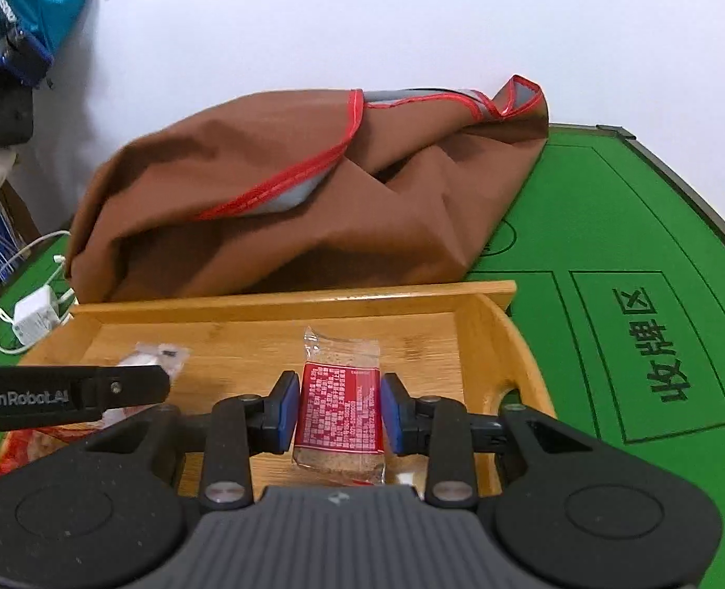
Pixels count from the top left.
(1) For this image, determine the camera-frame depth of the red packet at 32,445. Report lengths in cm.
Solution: roughly 15.3 centimeters
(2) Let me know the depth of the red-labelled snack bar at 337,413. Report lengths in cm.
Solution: roughly 13.6 centimeters
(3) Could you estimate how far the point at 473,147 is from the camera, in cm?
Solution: roughly 40.3 centimeters
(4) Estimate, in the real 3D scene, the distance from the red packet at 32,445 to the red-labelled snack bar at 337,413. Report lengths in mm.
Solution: roughly 189 millimeters
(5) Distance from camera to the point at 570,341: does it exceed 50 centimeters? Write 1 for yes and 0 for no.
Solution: 0
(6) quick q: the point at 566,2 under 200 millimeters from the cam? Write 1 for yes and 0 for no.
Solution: 0
